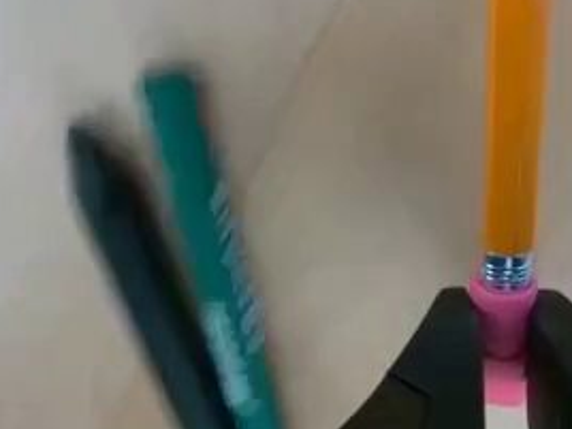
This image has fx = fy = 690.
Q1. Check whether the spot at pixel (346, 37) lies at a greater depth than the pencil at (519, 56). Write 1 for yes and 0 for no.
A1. 1

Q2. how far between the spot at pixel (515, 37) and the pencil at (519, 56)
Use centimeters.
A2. 0.2 centimeters

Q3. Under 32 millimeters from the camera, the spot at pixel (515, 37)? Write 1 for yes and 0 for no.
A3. 0

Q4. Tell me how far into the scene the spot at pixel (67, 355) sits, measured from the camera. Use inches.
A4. 5.6 inches

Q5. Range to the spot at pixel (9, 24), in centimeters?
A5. 11.2 centimeters

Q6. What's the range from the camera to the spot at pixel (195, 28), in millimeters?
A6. 105 millimeters

